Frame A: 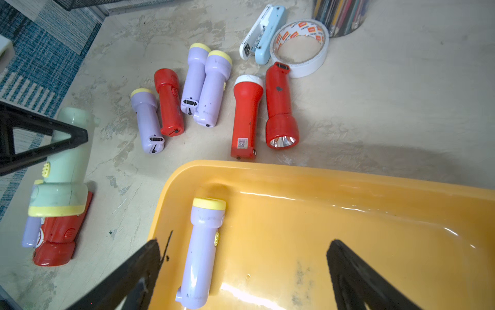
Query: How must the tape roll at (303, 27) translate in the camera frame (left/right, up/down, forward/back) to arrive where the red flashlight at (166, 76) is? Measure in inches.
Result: Left: 9.9 inches; down: 2.5 inches; forward: 1.5 inches
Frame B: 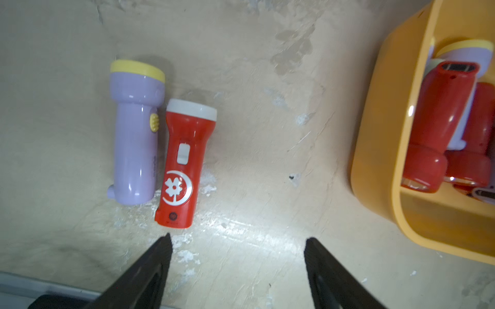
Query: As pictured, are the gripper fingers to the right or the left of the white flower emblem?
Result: Right
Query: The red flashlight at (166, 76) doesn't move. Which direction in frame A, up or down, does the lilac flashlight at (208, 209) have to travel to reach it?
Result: Up
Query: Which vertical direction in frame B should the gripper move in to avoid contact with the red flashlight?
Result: Down
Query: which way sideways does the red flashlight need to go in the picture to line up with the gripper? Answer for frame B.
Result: Right
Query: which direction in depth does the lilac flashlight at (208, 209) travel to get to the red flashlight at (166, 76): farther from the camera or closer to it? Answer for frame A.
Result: Farther
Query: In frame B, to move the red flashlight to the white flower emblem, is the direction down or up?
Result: Down
